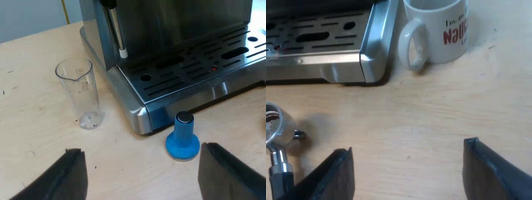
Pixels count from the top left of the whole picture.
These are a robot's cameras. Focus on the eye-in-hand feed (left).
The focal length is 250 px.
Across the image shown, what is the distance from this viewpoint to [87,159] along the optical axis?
38.9cm

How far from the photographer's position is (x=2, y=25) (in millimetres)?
894

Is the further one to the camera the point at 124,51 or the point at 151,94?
the point at 124,51

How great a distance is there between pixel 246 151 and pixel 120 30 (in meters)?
0.266

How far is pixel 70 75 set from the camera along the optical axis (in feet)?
1.302

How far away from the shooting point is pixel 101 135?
0.421 meters

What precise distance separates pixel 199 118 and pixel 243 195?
0.360m

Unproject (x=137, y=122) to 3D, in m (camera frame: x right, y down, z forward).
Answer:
(0.007, 0.033, 0.382)

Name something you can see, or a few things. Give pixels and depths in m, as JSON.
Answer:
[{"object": "tamper", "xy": [182, 135], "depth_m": 0.345}]

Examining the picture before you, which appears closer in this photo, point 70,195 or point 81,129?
point 70,195

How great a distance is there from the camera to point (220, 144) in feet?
1.267

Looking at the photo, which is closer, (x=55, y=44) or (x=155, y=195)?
(x=155, y=195)

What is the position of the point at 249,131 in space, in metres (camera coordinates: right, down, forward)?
(0.183, 0.050, 0.399)

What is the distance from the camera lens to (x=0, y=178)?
37.9 cm

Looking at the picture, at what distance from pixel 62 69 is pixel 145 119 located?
0.143m

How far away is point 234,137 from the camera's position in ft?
1.291

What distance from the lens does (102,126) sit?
1.423 feet

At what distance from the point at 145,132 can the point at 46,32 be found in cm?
45.5
